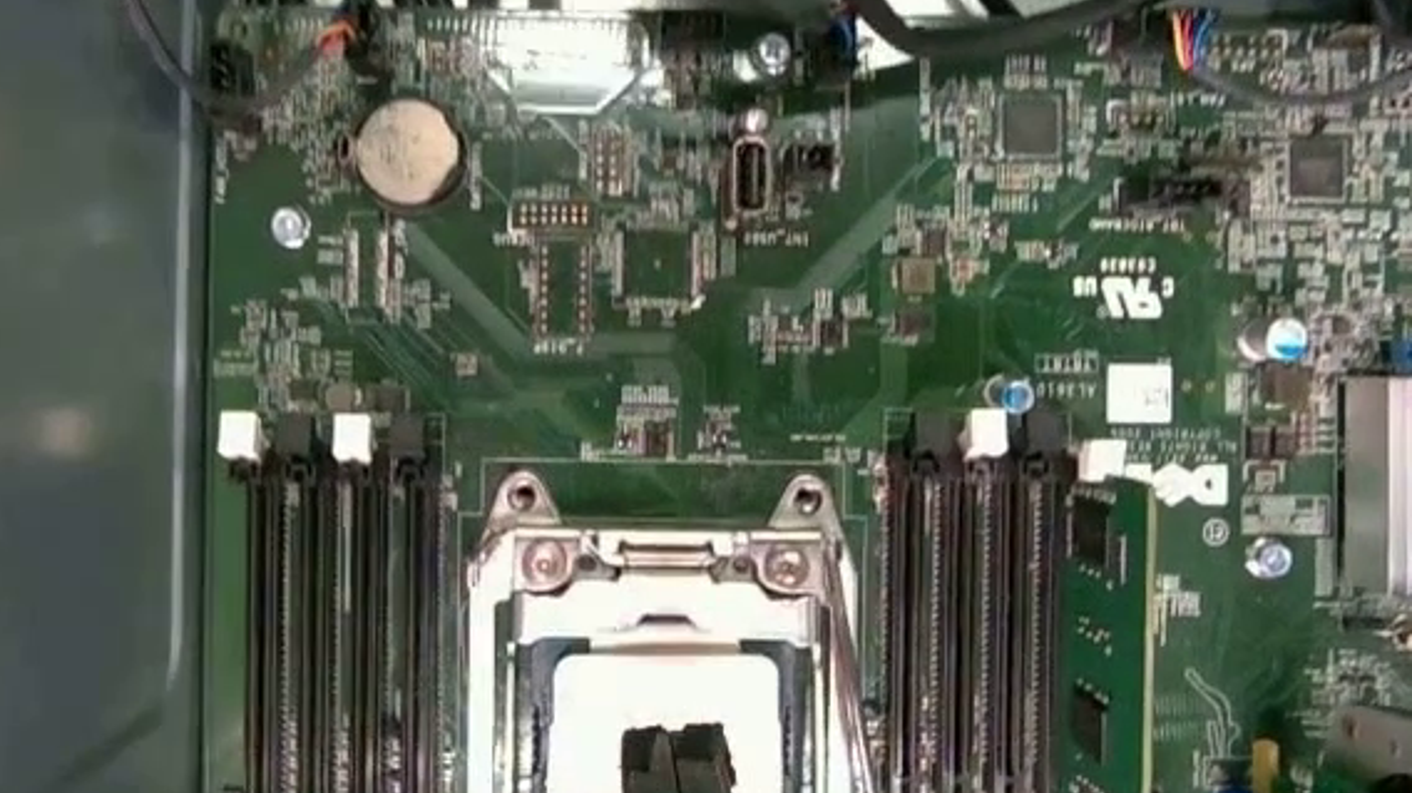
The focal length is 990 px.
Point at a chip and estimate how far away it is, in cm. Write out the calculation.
Location: (1316, 155)
Opposite edges: (1317, 135), (1317, 200)
Span in the image = 200 - 135 = 65 px
Real span ≈ 1.3 cm
Distance from the camera = focal length * real span / span in the image = 990 * 1.3 / 65 = 19.8 cm
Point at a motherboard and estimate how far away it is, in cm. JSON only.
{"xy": [923, 428], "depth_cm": 18.2}
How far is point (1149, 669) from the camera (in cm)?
16.3
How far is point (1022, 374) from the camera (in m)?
0.20
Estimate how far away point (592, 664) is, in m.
0.19
